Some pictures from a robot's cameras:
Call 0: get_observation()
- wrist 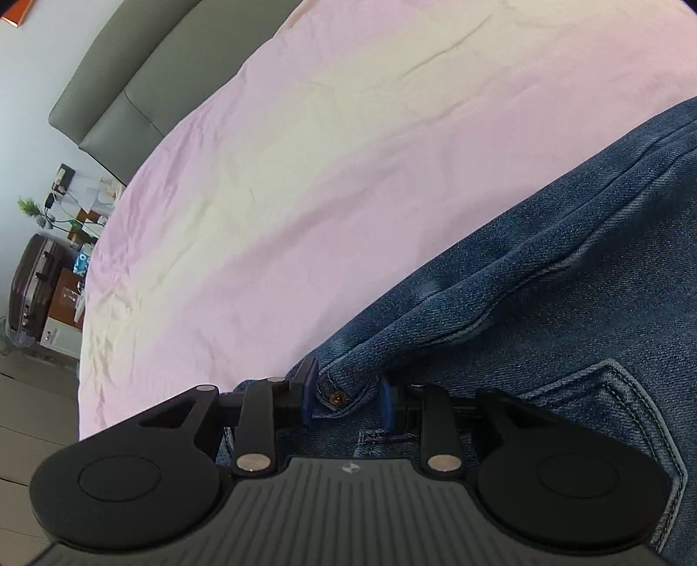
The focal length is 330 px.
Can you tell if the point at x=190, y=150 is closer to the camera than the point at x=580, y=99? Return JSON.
{"result": false}
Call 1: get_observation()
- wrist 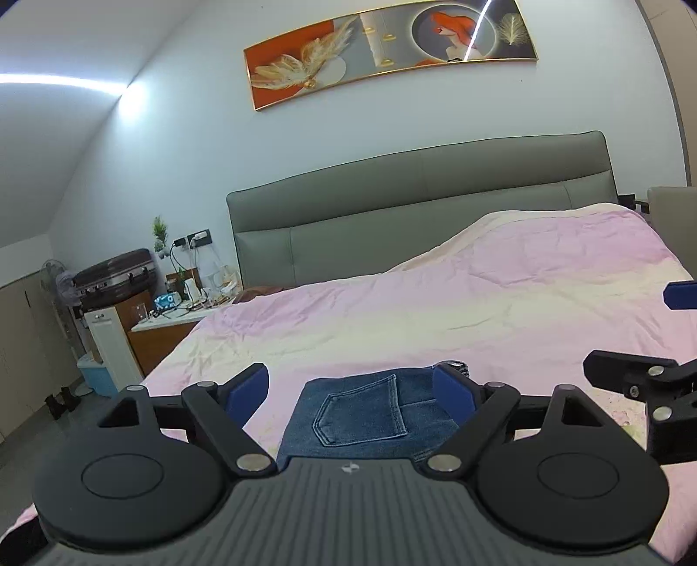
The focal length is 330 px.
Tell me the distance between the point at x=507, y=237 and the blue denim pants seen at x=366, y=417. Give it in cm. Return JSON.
{"result_cm": 80.4}
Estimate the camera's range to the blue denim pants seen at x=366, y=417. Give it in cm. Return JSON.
{"result_cm": 46.0}
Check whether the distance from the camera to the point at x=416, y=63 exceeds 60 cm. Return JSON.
{"result": true}
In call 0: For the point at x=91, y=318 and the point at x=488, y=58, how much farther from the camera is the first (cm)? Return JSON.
{"result_cm": 30.5}
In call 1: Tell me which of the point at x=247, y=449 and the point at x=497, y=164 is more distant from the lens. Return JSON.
{"result": "point at x=497, y=164"}
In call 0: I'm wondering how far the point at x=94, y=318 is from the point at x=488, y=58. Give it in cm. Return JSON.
{"result_cm": 76.8}
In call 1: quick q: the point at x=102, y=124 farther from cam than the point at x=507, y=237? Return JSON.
{"result": true}
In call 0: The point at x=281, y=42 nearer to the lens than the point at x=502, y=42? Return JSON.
{"result": false}
